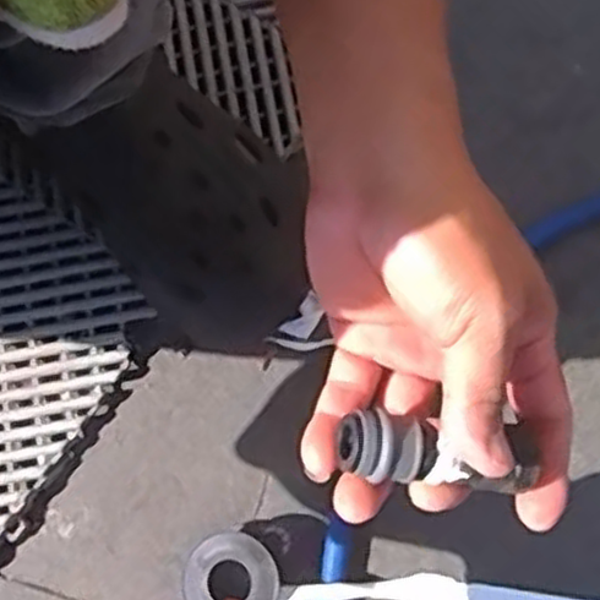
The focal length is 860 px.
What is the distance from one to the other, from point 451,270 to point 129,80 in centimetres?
23.6

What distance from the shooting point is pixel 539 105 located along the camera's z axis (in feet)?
1.937

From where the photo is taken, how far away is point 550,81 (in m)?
0.599

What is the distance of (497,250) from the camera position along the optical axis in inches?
12.09

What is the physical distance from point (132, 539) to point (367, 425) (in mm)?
279

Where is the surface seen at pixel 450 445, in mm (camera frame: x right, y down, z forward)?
(55, 53, 320)

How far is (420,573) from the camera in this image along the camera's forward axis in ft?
1.715

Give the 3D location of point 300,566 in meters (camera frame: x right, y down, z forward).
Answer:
(0.000, 0.157, 0.516)

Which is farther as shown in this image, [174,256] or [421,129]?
[174,256]

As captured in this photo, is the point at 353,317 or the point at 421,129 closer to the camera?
the point at 421,129

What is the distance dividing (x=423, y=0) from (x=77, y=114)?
0.224m

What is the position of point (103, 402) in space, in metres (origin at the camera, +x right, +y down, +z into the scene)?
(-0.127, 0.066, 0.561)

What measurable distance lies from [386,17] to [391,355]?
13.5 cm

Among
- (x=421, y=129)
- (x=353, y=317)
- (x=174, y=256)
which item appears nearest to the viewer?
(x=421, y=129)

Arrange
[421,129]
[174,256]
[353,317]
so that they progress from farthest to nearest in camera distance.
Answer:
[174,256] → [353,317] → [421,129]

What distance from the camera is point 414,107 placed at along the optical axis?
0.313 metres

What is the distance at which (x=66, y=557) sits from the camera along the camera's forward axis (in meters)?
0.544

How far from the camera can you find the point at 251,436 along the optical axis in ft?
1.825

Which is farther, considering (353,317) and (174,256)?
(174,256)

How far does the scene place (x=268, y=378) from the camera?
0.565 metres

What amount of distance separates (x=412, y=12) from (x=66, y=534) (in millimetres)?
390

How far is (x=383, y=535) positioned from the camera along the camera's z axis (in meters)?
0.532

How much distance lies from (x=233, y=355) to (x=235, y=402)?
3.0 cm
